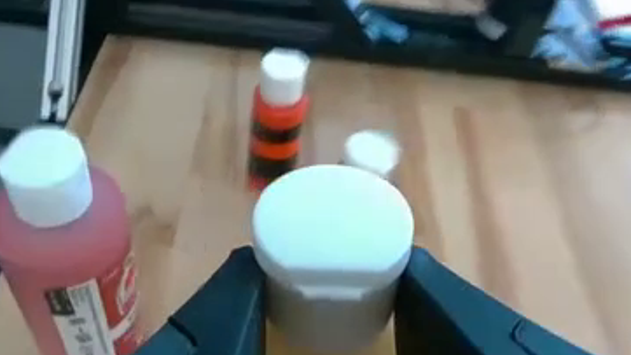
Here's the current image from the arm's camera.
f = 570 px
range to the white cap at <41, 161>	18 centimeters
